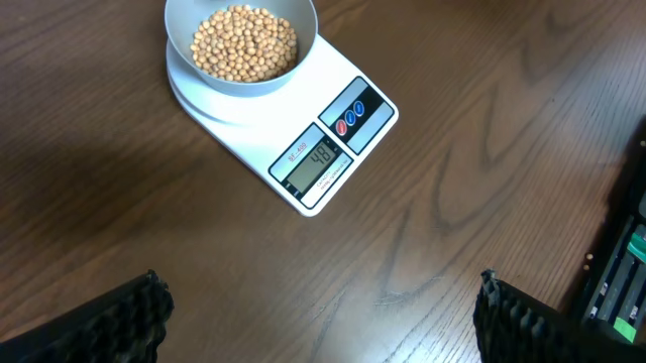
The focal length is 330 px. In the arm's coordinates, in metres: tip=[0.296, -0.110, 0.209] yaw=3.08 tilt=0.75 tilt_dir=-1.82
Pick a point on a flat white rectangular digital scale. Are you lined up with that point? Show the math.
Flat white rectangular digital scale: at (308, 106)
Going straight down, the gripper lands at: (284, 281)
Offset right in the image ~ 0.015 m
Offset up in the image ~ 0.164 m
Image right, in the arm's axes = (cos(yaw), sin(yaw)) = (cos(3.08), sin(3.08)) = (-0.998, 0.062)
Image up, in the arm's axes = (-sin(yaw), cos(yaw)) = (-0.062, -0.998)
Move = offset right * image right + offset up * image up = 0.015 * (-0.998, 0.062) + 0.164 * (-0.062, -0.998) = (-0.025, -0.163) m
Goal = tip + move = (0.296, -0.110) + (-0.025, -0.163) = (0.271, -0.273) m
Distance to move = sqrt((-0.025)**2 + (-0.163)**2) = 0.165 m
Lined up (within 0.02 m)? 0.165 >= 0.02, so no
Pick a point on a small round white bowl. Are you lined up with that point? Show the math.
Small round white bowl: at (242, 89)
Going straight down, the gripper lands at: (284, 281)
Offset right in the image ~ -0.043 m
Offset up in the image ~ 0.148 m
Image right, in the arm's axes = (cos(yaw), sin(yaw)) = (cos(3.08), sin(3.08)) = (-0.998, 0.062)
Image up, in the arm's axes = (-sin(yaw), cos(yaw)) = (-0.062, -0.998)
Move = offset right * image right + offset up * image up = -0.043 * (-0.998, 0.062) + 0.148 * (-0.062, -0.998) = (0.034, -0.150) m
Goal = tip + move = (0.296, -0.110) + (0.034, -0.150) = (0.330, -0.260) m
Distance to move = sqrt(0.034**2 + (-0.150)**2) = 0.154 m
Lined up (within 0.02 m)? 0.154 >= 0.02, so no
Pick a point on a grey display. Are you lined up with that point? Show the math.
Grey display: at (315, 163)
Going straight down, the gripper lands at: (284, 281)
Offset right in the image ~ 0.023 m
Offset up in the image ~ 0.108 m
Image right, in the arm's axes = (cos(yaw), sin(yaw)) = (cos(3.08), sin(3.08)) = (-0.998, 0.062)
Image up, in the arm's axes = (-sin(yaw), cos(yaw)) = (-0.062, -0.998)
Move = offset right * image right + offset up * image up = 0.023 * (-0.998, 0.062) + 0.108 * (-0.062, -0.998) = (-0.030, -0.106) m
Goal = tip + move = (0.296, -0.110) + (-0.030, -0.106) = (0.266, -0.216) m
Distance to move = sqrt((-0.030)**2 + (-0.106)**2) = 0.110 m
Lined up (within 0.02 m)? 0.110 >= 0.02, so no
